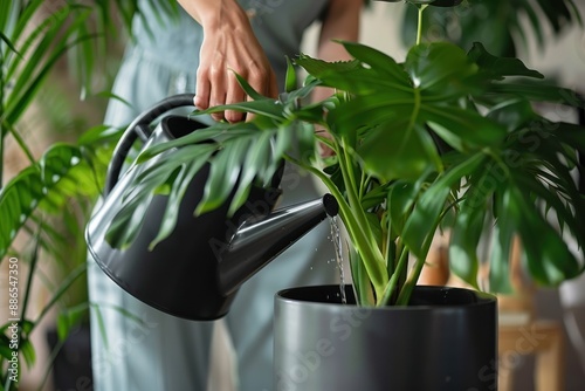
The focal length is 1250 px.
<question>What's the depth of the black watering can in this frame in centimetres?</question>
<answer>146cm.</answer>
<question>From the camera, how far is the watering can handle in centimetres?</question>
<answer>165cm.</answer>
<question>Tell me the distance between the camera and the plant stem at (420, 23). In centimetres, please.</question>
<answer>145cm.</answer>
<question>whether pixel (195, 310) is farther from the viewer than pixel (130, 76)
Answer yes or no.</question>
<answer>No.</answer>
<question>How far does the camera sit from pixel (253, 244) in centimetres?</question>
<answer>143cm.</answer>
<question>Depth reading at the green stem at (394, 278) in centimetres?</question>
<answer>139cm.</answer>
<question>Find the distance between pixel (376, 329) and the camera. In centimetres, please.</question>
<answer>128cm.</answer>
